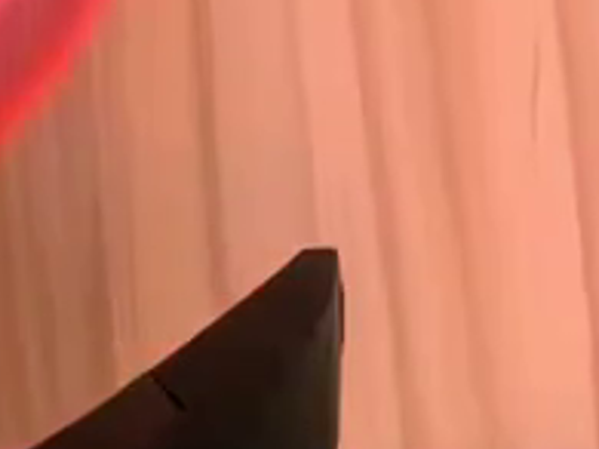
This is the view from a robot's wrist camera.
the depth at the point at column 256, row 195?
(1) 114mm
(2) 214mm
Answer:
2
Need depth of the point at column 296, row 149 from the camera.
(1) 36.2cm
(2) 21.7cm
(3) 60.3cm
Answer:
2
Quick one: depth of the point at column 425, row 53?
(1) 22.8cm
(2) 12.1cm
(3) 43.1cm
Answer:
1
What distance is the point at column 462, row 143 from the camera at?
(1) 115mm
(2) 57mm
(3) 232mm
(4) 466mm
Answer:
3
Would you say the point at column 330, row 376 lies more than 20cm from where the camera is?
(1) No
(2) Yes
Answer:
1
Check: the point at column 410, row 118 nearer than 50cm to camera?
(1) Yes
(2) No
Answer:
1
